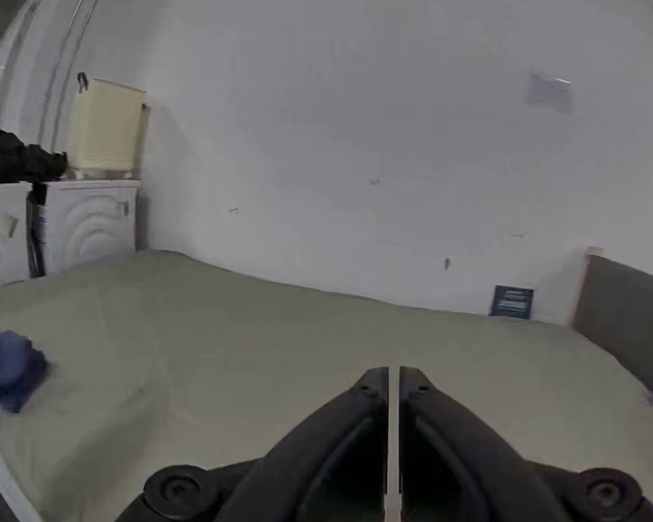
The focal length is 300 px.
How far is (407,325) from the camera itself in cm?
95.6

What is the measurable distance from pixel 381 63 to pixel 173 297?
1196 mm

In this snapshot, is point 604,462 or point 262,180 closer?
point 604,462

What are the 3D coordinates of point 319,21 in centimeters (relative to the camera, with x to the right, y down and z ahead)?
(-9.8, -108.4, 109.9)

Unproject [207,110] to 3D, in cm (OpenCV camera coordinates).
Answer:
(-63.7, -73.0, 134.5)

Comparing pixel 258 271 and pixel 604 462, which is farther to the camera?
pixel 258 271

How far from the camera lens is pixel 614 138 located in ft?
2.596

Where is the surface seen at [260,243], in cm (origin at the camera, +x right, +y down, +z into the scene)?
(-30.4, -7.6, 136.9)

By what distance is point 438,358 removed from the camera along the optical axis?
73.4 cm

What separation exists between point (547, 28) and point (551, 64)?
19.8cm

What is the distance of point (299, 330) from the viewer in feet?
2.824

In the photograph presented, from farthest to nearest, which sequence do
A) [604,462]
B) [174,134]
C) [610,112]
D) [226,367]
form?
[174,134] → [610,112] → [226,367] → [604,462]

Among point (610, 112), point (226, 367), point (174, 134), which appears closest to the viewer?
point (226, 367)

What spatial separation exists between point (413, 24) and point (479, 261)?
1073 mm

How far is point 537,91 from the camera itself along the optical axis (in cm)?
87.9

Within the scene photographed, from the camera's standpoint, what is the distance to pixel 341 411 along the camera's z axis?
0.083m

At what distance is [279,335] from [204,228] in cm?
88.0

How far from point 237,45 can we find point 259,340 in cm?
138.8

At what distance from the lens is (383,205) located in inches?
46.11

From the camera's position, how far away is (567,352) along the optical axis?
690 millimetres

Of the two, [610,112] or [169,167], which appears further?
[169,167]

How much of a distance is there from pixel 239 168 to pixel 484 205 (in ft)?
3.596

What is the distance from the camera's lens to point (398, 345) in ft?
2.667
